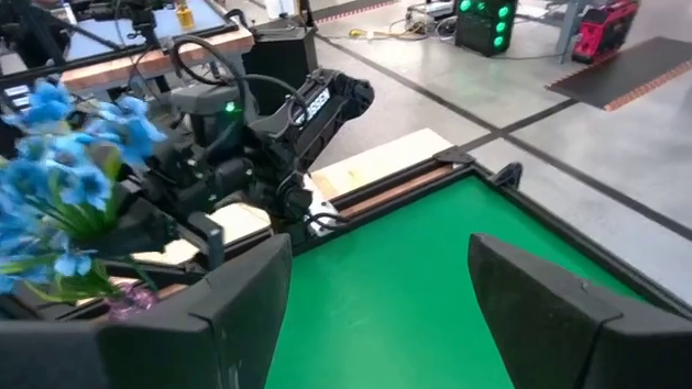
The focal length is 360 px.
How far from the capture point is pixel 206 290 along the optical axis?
6.8 cm

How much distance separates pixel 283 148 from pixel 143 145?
197 millimetres

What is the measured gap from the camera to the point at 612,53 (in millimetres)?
2999

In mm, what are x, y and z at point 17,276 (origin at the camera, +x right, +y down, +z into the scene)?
(-265, 66, 284)

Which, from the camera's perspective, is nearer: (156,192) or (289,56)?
(156,192)

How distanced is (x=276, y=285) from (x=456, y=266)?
0.499 m

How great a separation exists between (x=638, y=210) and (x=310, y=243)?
6.093ft

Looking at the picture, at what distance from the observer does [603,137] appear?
85.41 inches

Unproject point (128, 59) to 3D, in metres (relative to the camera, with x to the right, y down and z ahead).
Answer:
(-0.920, -0.569, 1.488)

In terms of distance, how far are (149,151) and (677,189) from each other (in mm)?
2373

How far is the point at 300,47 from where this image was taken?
2448mm

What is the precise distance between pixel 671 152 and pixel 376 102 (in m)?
1.832

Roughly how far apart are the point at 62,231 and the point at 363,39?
12.969 feet

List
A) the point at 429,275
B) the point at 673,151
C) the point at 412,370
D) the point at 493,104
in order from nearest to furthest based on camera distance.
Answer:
the point at 412,370
the point at 429,275
the point at 673,151
the point at 493,104

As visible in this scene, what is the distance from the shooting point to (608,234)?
5.351ft

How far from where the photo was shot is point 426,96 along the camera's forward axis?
2767 millimetres

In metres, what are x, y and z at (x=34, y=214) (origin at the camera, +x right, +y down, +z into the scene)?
(-0.239, 0.016, 0.270)

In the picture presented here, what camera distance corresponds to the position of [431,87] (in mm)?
2871

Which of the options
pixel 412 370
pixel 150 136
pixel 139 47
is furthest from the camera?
pixel 139 47

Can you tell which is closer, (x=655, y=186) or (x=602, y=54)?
(x=655, y=186)

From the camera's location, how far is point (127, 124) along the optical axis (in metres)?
0.278

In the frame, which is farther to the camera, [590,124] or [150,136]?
[590,124]

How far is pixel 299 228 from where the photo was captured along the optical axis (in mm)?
570
